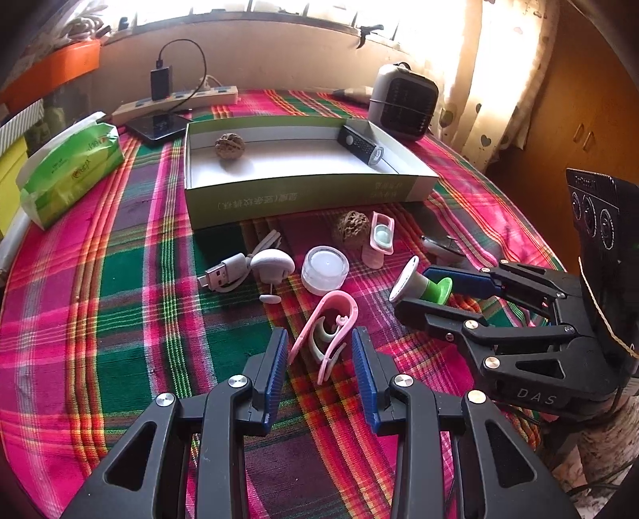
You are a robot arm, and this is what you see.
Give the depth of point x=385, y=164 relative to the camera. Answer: approx. 28.8 centimetres
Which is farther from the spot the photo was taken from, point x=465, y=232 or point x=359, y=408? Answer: point x=465, y=232
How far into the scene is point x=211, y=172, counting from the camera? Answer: approx. 20.8 centimetres
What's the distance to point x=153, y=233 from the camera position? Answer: approx. 15.5 centimetres
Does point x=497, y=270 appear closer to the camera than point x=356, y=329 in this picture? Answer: no
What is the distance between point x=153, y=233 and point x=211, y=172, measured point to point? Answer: approx. 8.8 centimetres
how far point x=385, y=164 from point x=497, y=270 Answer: approx. 20.3 centimetres
